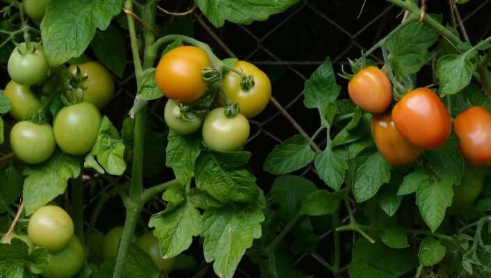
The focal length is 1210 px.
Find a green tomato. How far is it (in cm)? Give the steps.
Pixel: (77, 128)
Edge pixels: (67, 153), (87, 102)
Apparent size = sqrt((87 - 67)**2 + (153 - 102)**2) = 55 px
Actual size ~ 5.7 cm
Distance = focal length * actual size / apparent size = 1210 * 5.7 / 55 = 125.4 cm
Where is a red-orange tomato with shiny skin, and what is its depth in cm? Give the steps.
Pixel: (422, 119)
Edge pixels: (405, 94), (441, 145)
Apparent size = sqrt((441 - 405)**2 + (145 - 94)**2) = 62 px
Actual size ~ 6.0 cm
Distance = focal length * actual size / apparent size = 1210 * 6.0 / 62 = 117.1 cm
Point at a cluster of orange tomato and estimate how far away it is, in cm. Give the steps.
Pixel: (195, 87)
Edge pixels: (156, 68), (251, 117)
Apparent size = sqrt((251 - 156)**2 + (117 - 68)**2) = 107 px
Actual size ~ 10.5 cm
Distance = focal length * actual size / apparent size = 1210 * 10.5 / 107 = 118.7 cm
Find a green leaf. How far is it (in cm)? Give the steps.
Pixel: (321, 88)
Edge pixels: (322, 121), (328, 57)
Apparent size = sqrt((328 - 322)**2 + (121 - 57)**2) = 64 px
Actual size ~ 7.2 cm
Distance = focal length * actual size / apparent size = 1210 * 7.2 / 64 = 136.1 cm
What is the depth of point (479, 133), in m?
1.234
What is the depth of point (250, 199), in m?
1.266
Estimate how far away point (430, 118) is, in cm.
117.3
